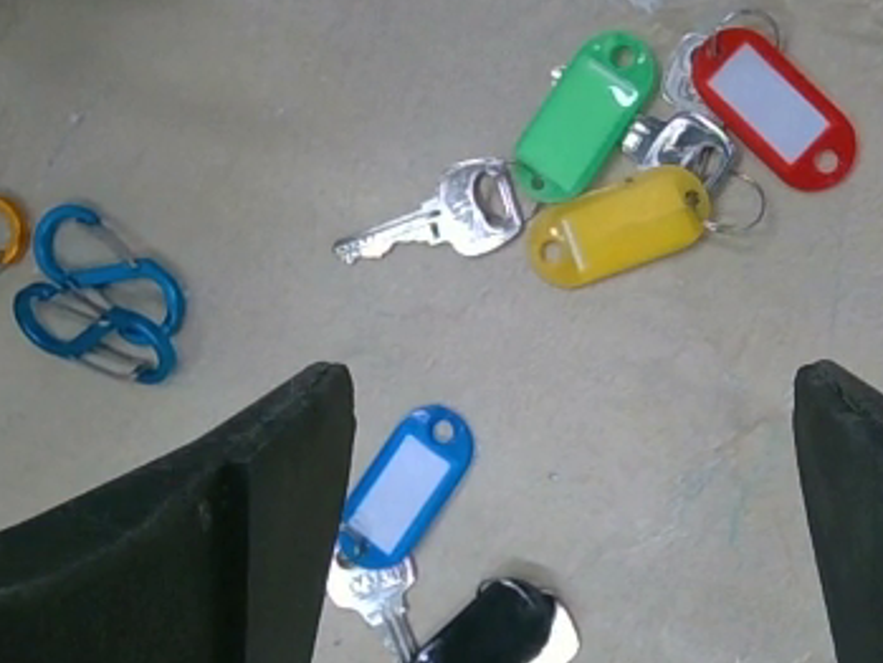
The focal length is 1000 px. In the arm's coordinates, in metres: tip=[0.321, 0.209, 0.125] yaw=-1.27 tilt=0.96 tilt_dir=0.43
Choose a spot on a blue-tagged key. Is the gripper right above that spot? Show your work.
Blue-tagged key: at (403, 487)
Where the gripper would land: (652, 360)
Offset right in the image ≈ -0.067 m
Offset up in the image ≈ -0.034 m
Image right, in the arm's axes = (cos(yaw), sin(yaw)) = (cos(-1.27), sin(-1.27)) = (0.296, -0.955)
Image up, in the arm's axes = (-sin(yaw), cos(yaw)) = (0.955, 0.296)
Move = offset right × image right + offset up × image up = -0.067 × (0.296, -0.955) + (-0.034) × (0.955, 0.296) = (-0.052, 0.054) m
New position = tip + move = (0.321, 0.209) + (-0.052, 0.054) = (0.269, 0.263) m
Length of the move = √((-0.052)² + 0.054²) = 0.075 m
Lined up (within 0.02 m)? 0.075 ≥ 0.02, so no
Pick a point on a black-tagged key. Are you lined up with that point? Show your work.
Black-tagged key: at (476, 649)
Where the gripper would land: (652, 360)
Offset right in the image ≈ -0.046 m
Offset up in the image ≈ -0.075 m
Image right, in the arm's axes = (cos(yaw), sin(yaw)) = (cos(-1.27), sin(-1.27)) = (0.296, -0.955)
Image up, in the arm's axes = (-sin(yaw), cos(yaw)) = (0.955, 0.296)
Move = offset right × image right + offset up × image up = -0.046 × (0.296, -0.955) + (-0.075) × (0.955, 0.296) = (-0.085, 0.022) m
New position = tip + move = (0.321, 0.209) + (-0.085, 0.022) = (0.236, 0.231) m
Length of the move = √((-0.085)² + 0.022²) = 0.088 m
Lined up (within 0.02 m)? 0.088 ≥ 0.02, so no
